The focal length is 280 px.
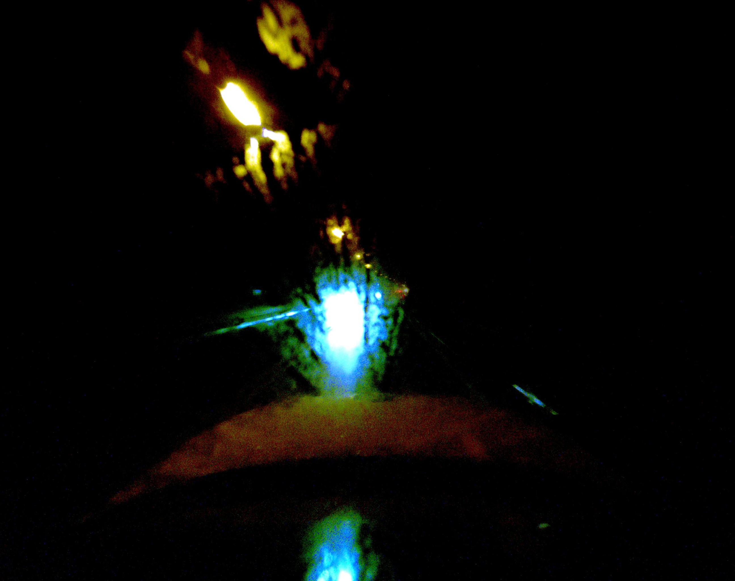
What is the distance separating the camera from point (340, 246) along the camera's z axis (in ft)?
65.6

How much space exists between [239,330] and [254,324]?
1.33m

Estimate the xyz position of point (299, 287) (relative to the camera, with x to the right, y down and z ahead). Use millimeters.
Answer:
(-6404, -87, 24032)

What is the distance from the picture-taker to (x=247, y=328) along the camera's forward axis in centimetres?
1139

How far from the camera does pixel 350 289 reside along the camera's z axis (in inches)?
997

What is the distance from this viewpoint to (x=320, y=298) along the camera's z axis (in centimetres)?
3051

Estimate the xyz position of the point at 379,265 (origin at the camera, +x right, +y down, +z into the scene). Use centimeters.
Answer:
(97, -342, 4008)

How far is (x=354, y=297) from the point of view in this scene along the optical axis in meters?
25.3

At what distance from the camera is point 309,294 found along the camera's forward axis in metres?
26.7

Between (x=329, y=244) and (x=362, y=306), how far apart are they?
299 inches

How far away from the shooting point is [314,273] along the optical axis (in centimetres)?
2841

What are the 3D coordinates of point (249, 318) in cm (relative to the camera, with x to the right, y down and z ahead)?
(-650, 153, 1453)

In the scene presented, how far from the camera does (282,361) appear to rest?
599 cm

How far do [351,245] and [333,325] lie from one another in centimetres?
1002

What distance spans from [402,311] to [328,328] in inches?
383

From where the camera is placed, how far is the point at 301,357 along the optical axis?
21.5 ft
